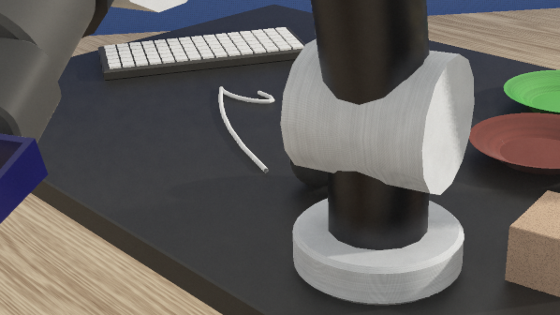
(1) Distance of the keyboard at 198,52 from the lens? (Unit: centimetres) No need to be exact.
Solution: 130 cm
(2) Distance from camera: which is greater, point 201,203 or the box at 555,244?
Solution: Point 201,203
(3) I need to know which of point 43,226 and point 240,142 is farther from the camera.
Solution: Point 43,226
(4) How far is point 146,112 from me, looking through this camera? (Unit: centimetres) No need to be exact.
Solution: 112 cm
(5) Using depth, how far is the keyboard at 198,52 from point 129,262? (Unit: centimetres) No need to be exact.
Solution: 102 cm
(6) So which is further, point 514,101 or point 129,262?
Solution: Point 129,262
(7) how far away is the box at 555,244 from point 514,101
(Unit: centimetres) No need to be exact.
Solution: 45 cm
